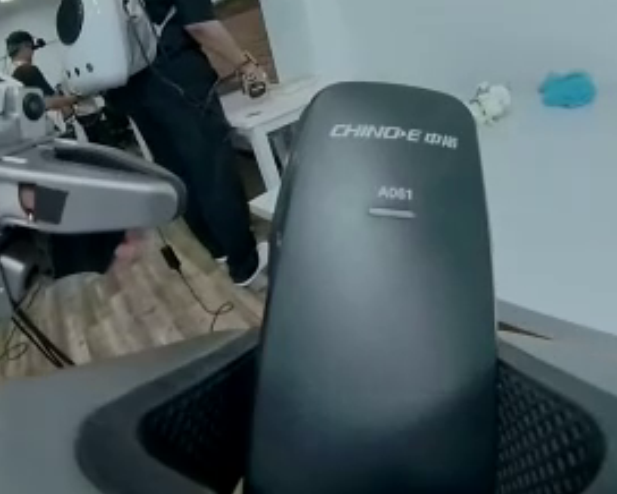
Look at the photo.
The camera is separated from the surface at (332, 3) by 5 ft.
The depth of the surface at (248, 7) is 7 ft.
The camera's distance to the surface at (420, 71) comes out to 4 ft.
The distance from the camera to the surface at (425, 48) is 4 ft.
